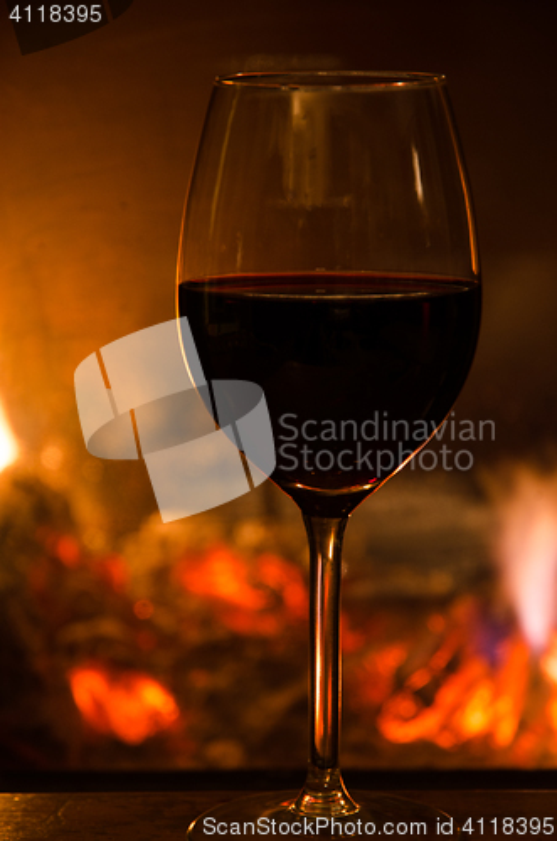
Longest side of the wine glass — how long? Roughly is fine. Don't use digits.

Two hundred sixteen millimetres.

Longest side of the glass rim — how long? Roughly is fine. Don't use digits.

Sixty-five millimetres.

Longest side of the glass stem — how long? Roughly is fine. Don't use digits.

Eighty-eight millimetres.

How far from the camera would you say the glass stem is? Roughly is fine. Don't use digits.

Four hundred thirty millimetres.

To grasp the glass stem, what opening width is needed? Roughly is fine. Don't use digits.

Eight millimetres.

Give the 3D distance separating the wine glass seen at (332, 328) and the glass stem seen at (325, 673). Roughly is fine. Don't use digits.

One hundred three millimetres.

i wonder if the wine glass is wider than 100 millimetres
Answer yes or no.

No.

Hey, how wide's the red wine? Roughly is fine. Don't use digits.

Seventy-eight millimetres.

